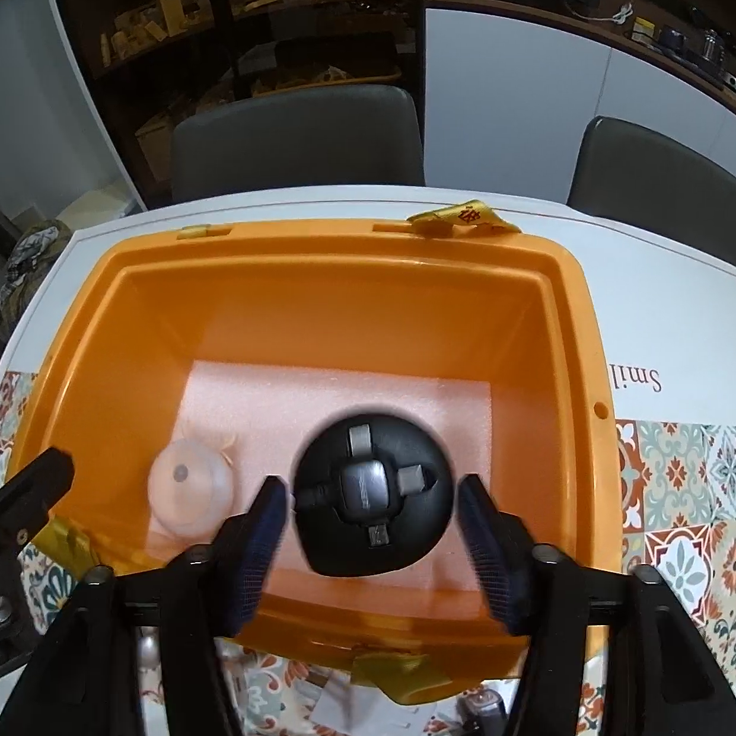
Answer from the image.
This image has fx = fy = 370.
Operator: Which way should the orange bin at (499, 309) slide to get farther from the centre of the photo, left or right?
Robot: Right
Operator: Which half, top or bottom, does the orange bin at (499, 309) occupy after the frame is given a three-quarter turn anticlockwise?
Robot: Bottom
